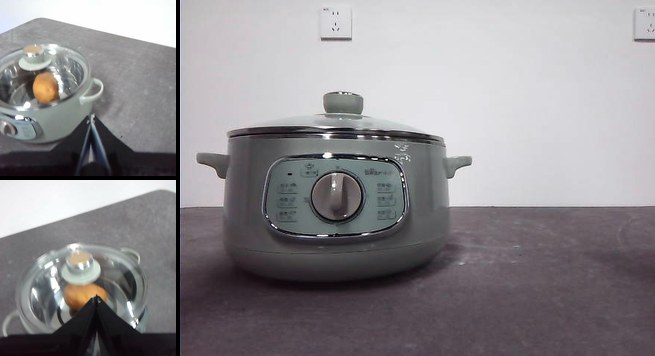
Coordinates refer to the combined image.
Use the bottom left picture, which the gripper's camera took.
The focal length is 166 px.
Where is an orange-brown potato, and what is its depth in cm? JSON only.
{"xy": [85, 294], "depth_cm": 34.6}
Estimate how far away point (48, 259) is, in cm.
37.5
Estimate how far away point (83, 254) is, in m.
0.29
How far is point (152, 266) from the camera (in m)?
0.53
